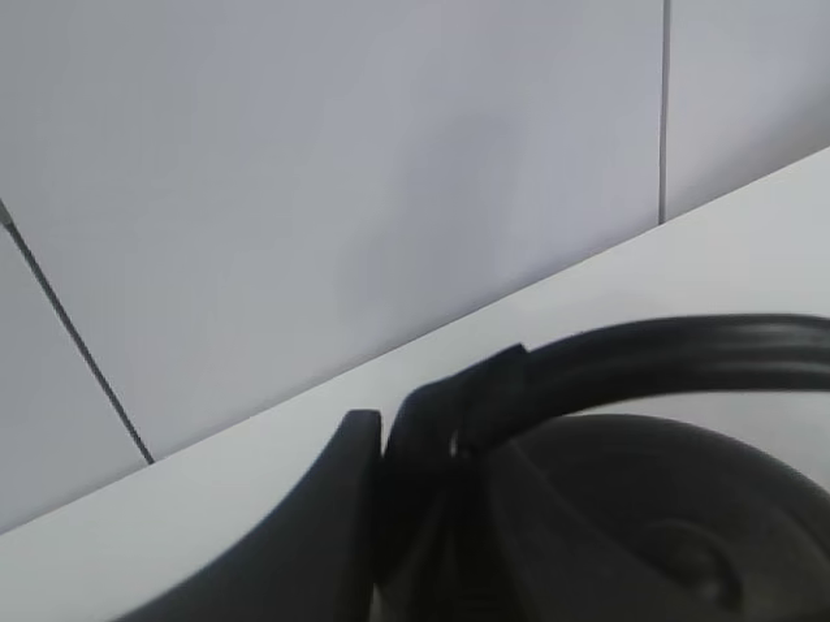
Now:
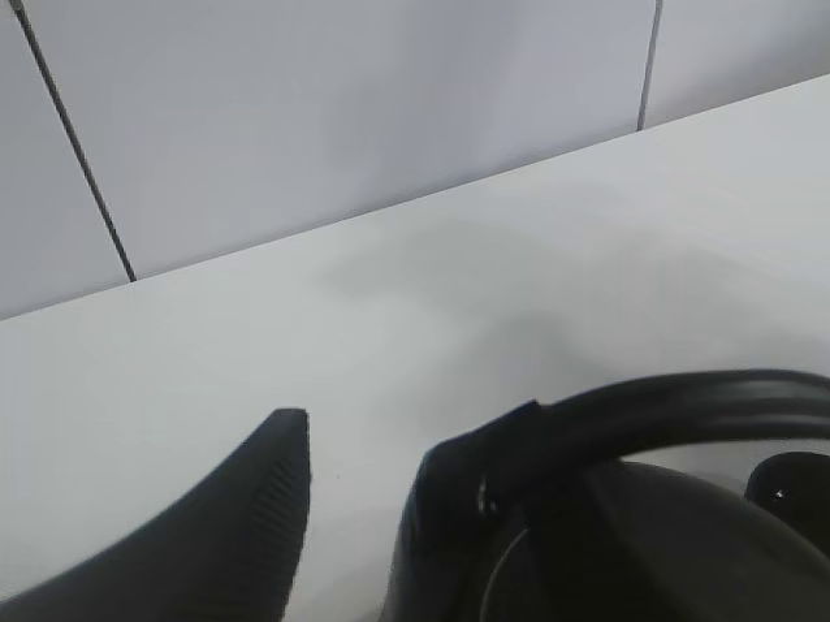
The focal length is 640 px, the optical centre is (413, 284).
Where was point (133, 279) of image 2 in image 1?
[150, 461]
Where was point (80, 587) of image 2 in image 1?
on the gripper
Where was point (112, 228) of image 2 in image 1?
[123, 413]
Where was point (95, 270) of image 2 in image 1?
[109, 457]
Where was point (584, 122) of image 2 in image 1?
[603, 224]
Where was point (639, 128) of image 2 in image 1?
[661, 221]
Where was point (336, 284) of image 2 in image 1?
hidden
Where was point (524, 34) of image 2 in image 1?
[528, 152]
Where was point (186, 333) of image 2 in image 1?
[206, 523]
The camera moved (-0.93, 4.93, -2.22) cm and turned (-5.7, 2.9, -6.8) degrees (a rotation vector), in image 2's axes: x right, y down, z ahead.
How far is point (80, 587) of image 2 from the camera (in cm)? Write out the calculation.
In image 1: it moves with the camera, so can't triangulate
Estimated depth ≈ 6.5 cm
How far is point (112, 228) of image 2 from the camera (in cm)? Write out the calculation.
In image 1: (123, 413)
Lens distortion: small
With the camera's turn undone = (123, 413) rotated by (5.7, -2.9, 6.8) degrees = (77, 313)
Disparity in y = 313 − 228 = 85 px
Pixels from centre = 313 − 284 = 29 px
Depth = (focal length × move down − pixels from centre × move ahead) ÷ disparity = (640 × 4.93 − 29 × (-2.22)) ÷ 85 = (3155.2 − (-64.38)) ÷ 85 = 3219.58 ÷ 85 = 37.9 cm
